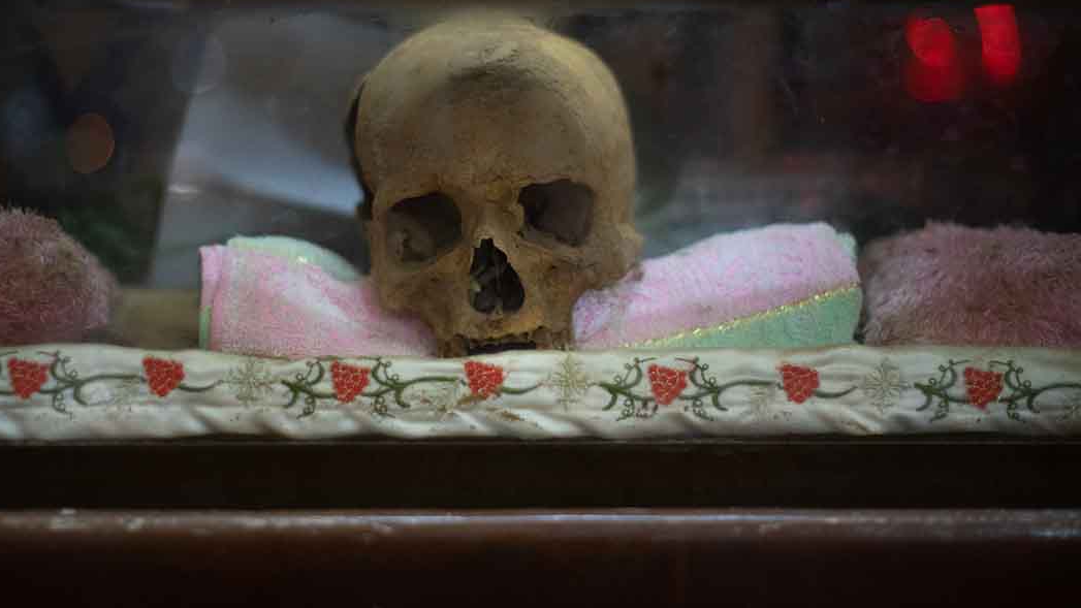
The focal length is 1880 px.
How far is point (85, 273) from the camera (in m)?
0.979
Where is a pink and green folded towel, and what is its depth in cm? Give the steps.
Pixel: (611, 317)
Edges: (200, 302), (859, 292)
Apparent size = √((859 − 200)² + (302 − 292)²) = 659 px
Real size ≈ 35.8 cm
Depth = focal length × real size / apparent size = 1880 × 35.8 / 659 = 102.1 cm
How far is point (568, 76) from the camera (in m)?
0.968
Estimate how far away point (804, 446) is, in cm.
93.8
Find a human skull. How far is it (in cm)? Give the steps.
Pixel: (494, 183)
Edges: (476, 17), (511, 346)
Apparent size = √((511 − 476)² + (346 − 17)²) = 331 px
Real size ≈ 17.6 cm
Depth = focal length × real size / apparent size = 1880 × 17.6 / 331 = 100.0 cm
